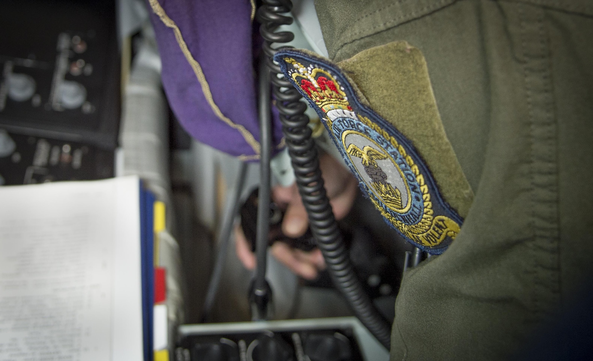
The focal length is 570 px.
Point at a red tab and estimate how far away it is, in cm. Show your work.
Pixel: (160, 285)
Edges: (160, 267), (160, 303)
Apparent size = 303 - 267 = 36 px
Physical size ~ 2.4 cm
Depth = focal length * physical size / apparent size = 570 * 2.4 / 36 = 38.0 cm
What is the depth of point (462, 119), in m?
0.231
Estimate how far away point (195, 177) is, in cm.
55.9
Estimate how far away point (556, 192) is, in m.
0.221
